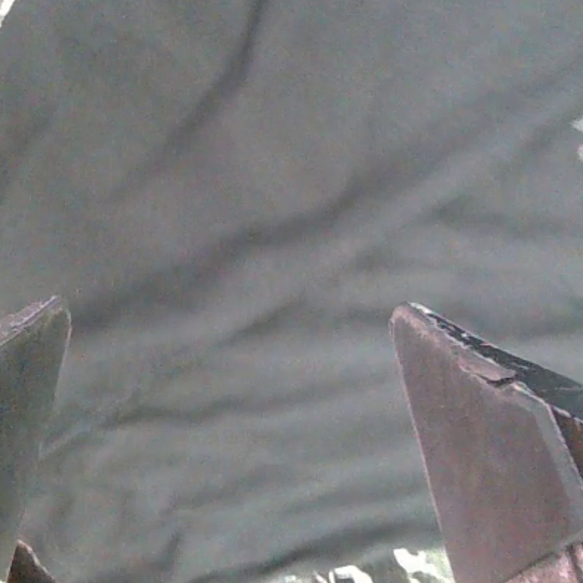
Q1. Whether the black cloth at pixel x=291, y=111 is to the gripper's right. Return a boolean.
A1. True

Q2. Please estimate how far the black cloth lies ahead of the gripper tips along its pointing axis. Answer in a sentence.
A2. Along where the gripper points, the separation between its tips and the black cloth is 10.0 cm.

